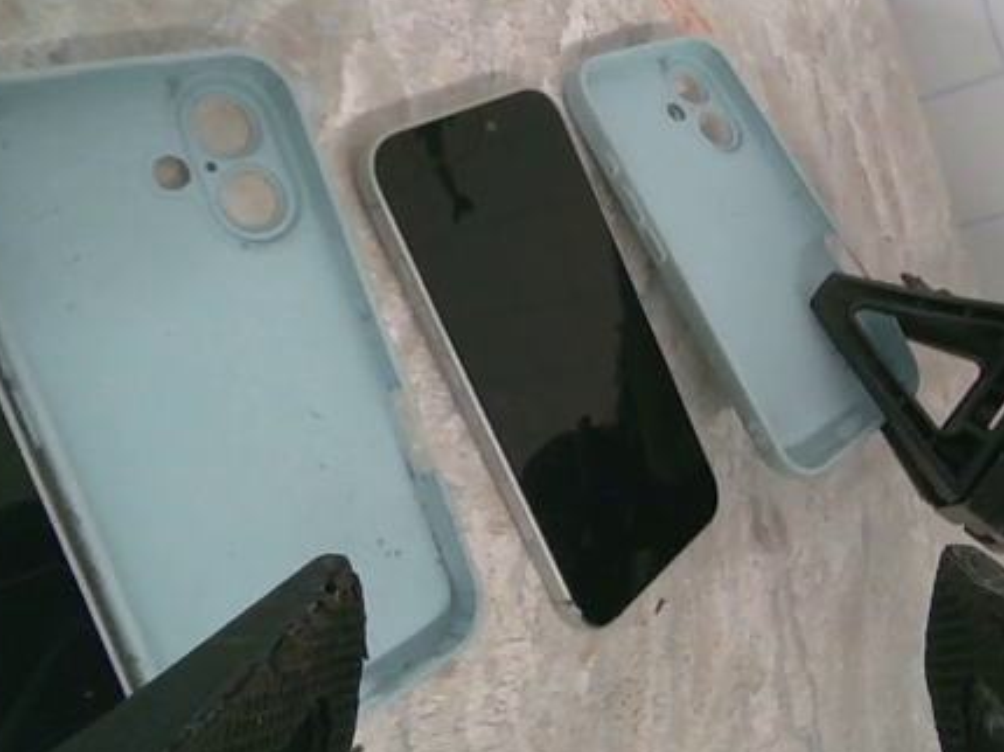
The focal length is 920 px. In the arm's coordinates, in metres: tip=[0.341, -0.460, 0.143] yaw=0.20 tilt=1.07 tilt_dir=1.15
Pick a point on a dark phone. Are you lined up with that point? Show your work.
Dark phone: pixel (1, 671)
Spot straight below the gripper: (171, 593)
Gap right in the image ≈ -0.028 m
Gap up in the image ≈ -0.013 m
Image right, in the arm's axes = (cos(yaw), sin(yaw)) = (cos(0.20), sin(0.20)) = (0.980, 0.199)
Image up, in the arm's axes = (-sin(yaw), cos(yaw)) = (-0.199, 0.980)
Move = gap right × image right + gap up × image up = -0.028 × (0.980, 0.199) + (-0.013) × (-0.199, 0.980) = (-0.025, -0.018) m
Target = tip + move = (0.341, -0.460) + (-0.025, -0.018) = (0.316, -0.478) m
Distance to move = √((-0.025)² + (-0.018)²) = 0.031 m
Lined up (within 0.02 m)? 0.031 ≥ 0.02, so no
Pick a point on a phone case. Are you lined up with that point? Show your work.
Phone case: pixel (183, 332)
Spot straight below the gripper: (171, 593)
Gap right in the image ≈ -0.006 m
Gap up in the image ≈ 0.052 m
Image right, in the arm's axes = (cos(yaw), sin(yaw)) = (cos(0.20), sin(0.20)) = (0.980, 0.199)
Image up, in the arm's axes = (-sin(yaw), cos(yaw)) = (-0.199, 0.980)
Move = gap right × image right + gap up × image up = -0.006 × (0.980, 0.199) + 0.052 × (-0.199, 0.980) = (-0.016, 0.050) m
Target = tip + move = (0.341, -0.460) + (-0.016, 0.050) = (0.325, -0.410) m
Distance to move = √((-0.016)² + 0.050²) = 0.052 m
Lined up (within 0.02 m)? 0.052 ≥ 0.02, so no
